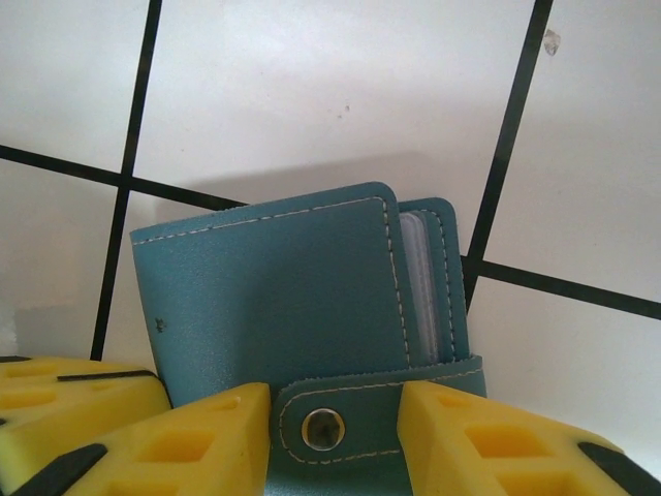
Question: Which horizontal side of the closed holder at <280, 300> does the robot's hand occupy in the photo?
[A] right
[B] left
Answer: A

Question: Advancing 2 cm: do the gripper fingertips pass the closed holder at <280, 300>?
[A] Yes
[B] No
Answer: A

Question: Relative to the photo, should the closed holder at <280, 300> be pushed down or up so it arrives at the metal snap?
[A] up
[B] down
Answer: B

